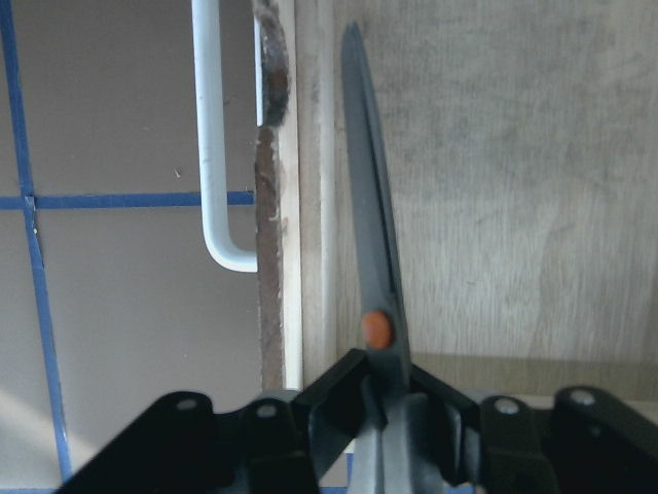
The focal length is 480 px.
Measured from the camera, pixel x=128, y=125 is 34.7 centimetres away.
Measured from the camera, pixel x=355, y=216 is 13.5 centimetres away.
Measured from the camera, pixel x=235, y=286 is 36.5 centimetres away.
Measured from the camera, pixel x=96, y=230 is 36.0 centimetres away.
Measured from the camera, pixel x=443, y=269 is 24.2 centimetres away.
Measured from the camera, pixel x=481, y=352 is 24.6 centimetres away.
